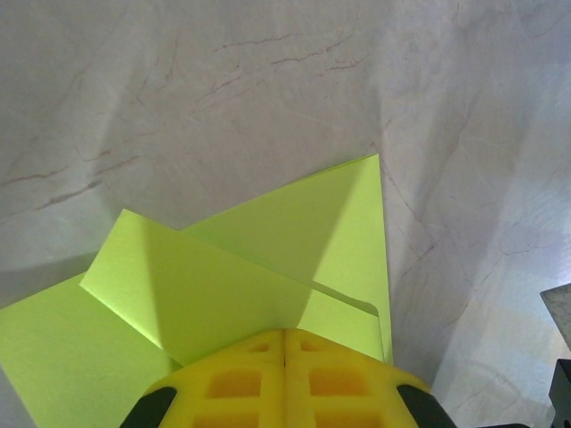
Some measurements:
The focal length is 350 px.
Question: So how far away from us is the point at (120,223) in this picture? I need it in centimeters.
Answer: I'd say 6.3 centimeters.

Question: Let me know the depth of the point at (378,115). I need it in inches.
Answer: About 4.2 inches from the camera.

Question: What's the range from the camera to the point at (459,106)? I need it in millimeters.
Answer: I'd estimate 138 millimeters.

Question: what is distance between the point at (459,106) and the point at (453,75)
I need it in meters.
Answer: Around 0.013 meters, point to point.

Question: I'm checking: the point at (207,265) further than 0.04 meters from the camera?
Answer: Yes

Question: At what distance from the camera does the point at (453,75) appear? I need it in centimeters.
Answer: Close to 13.2 centimeters.

